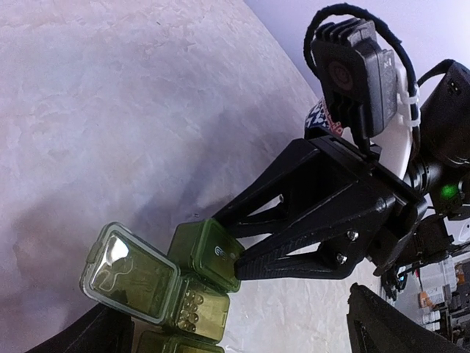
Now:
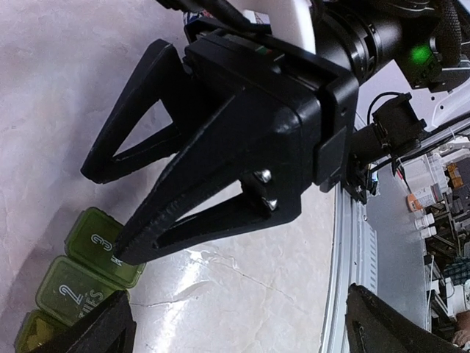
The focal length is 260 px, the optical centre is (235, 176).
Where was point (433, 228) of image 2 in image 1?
[438, 323]
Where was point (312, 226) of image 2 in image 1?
hidden
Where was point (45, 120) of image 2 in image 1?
hidden
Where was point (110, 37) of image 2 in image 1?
[254, 133]
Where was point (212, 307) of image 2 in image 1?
out of view
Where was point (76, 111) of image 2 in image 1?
hidden
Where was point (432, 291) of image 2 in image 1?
out of view
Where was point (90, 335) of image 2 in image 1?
on the gripper
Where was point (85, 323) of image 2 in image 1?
on the gripper
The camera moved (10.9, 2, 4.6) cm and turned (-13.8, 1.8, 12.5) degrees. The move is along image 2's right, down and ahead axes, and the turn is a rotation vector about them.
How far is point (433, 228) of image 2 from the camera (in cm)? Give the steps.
Match in image 1: (438, 323)
Lens distortion: too large to triangulate
Estimated depth: about 62.0 cm
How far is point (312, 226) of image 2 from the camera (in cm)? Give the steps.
Match in image 1: hidden, so can't triangulate
Estimated depth: about 27.7 cm
